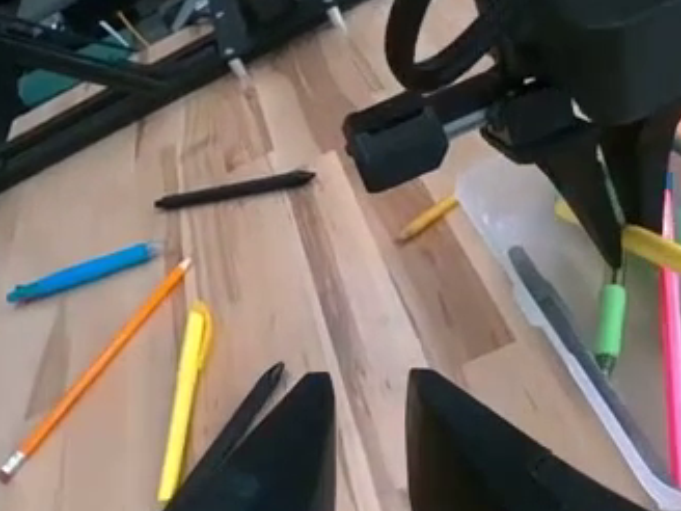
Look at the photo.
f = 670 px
How big is the sideways gap from the hand to the black pen at [295, 177], and which way?
1.5 centimetres left
Tell the distance of the fingers tips to the yellow marker at [194, 354].
A: 44.4 centimetres
B: 20.7 centimetres
C: 30.3 centimetres
C
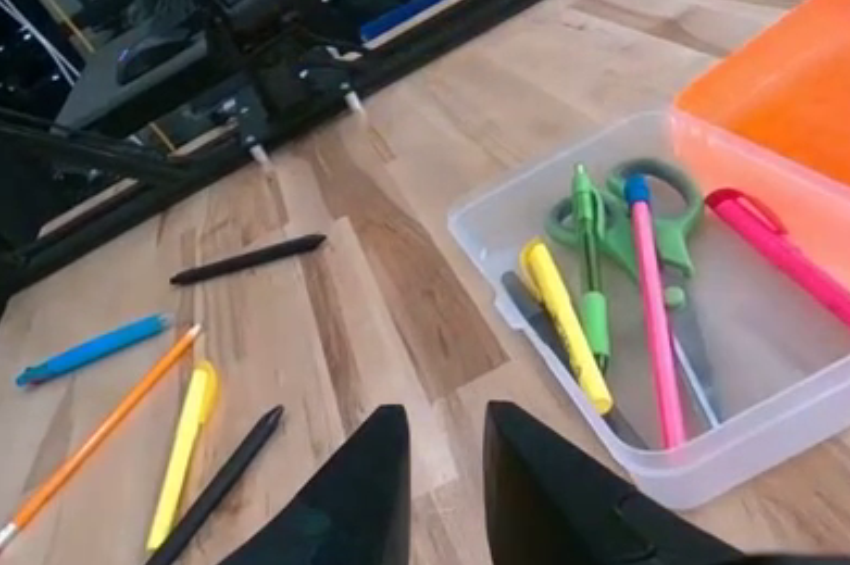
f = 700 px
How big is the sideways gap from the hand to the pink pen at [740, 209], and which way?
A: 15.5 centimetres right
B: 15.5 centimetres left
A
Tell the distance of the fingers tips to the yellow highlighter at [198, 403].
A: 53.7 centimetres
B: 32.2 centimetres
B
